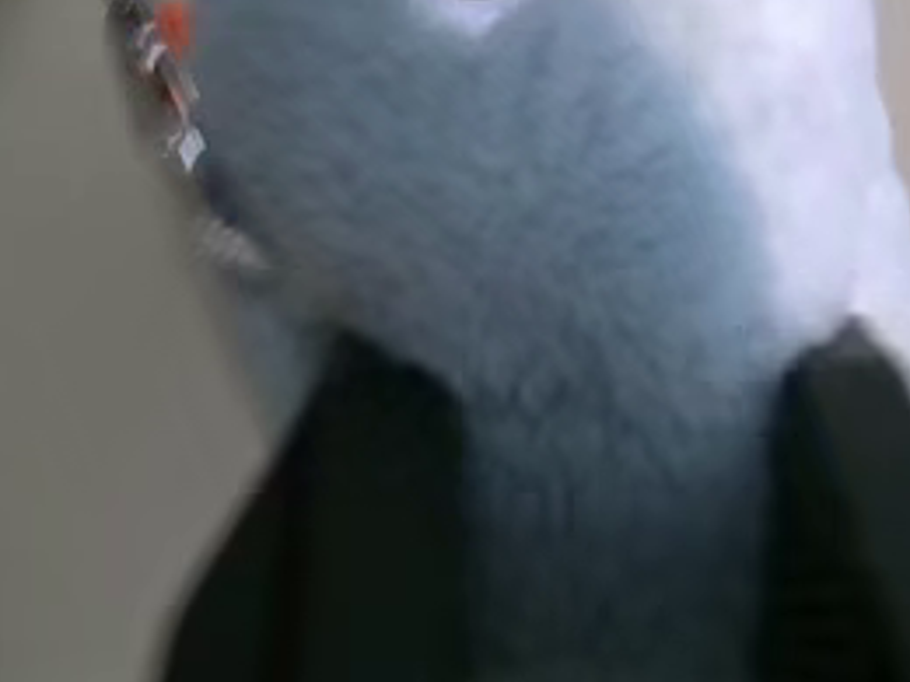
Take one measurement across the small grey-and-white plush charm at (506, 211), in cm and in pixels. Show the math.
Actual size ~ 4.3 cm
Opposite edges: (284, 265), (890, 120)
Size in the image = sqrt((890 - 284)**2 + (265 - 120)**2) = 623 px
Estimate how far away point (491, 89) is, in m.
0.083
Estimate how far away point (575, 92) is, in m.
0.082
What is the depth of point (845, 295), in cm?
8.7
